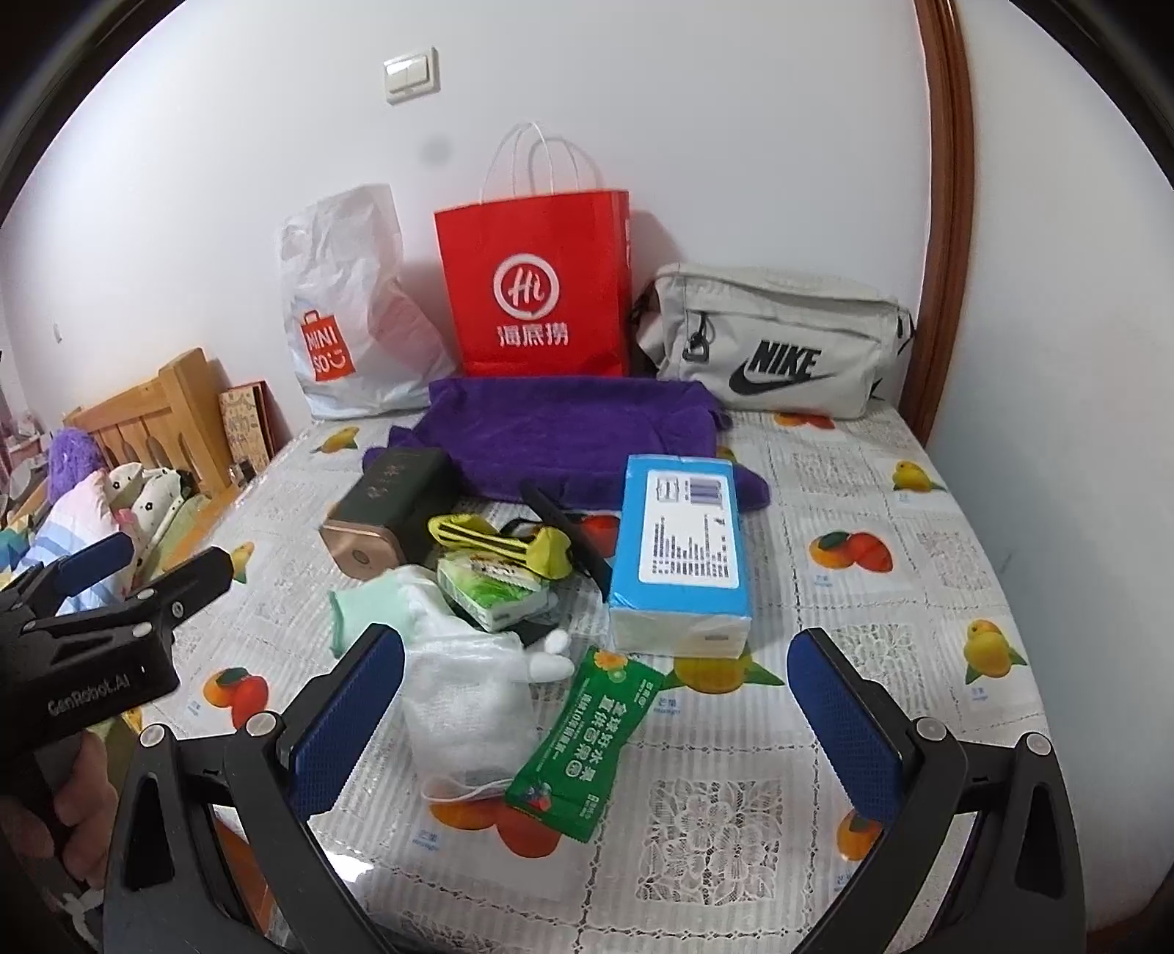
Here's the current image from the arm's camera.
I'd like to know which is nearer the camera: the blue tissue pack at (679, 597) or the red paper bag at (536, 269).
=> The blue tissue pack
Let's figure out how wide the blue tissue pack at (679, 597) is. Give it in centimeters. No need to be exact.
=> Approximately 9 centimeters
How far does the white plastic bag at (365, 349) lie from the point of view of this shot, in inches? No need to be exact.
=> Approximately 20 inches
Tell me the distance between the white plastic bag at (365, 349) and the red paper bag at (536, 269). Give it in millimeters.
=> Approximately 239 millimeters
